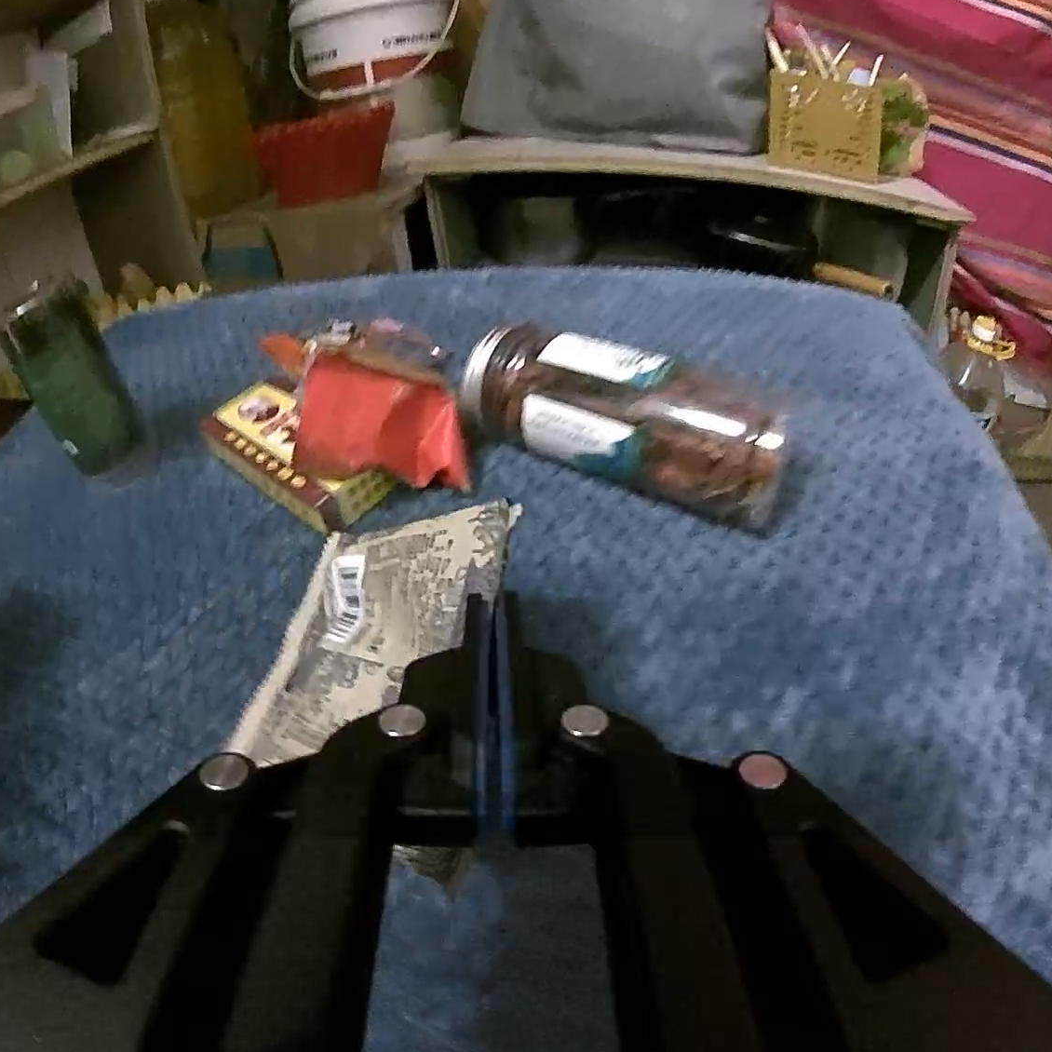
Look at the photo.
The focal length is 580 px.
i wonder if the toppled jar at (654, 424) is wider than 8 centimetres

no

Where along the depth axis is the cloth at (896, 639), counting from the camera in centimetres? A rough figure will do. Spell it out.

seventeen centimetres

Can you measure the toppled jar at (654, 424) to the cloth at (896, 639) in centimetres? A rough figure will do. Spell it out.

thirteen centimetres

Tell me the distance from the viewpoint to the toppled jar at (654, 424). (Unit: centimetres) A rough figure will do. Spell it out.

twenty-two centimetres

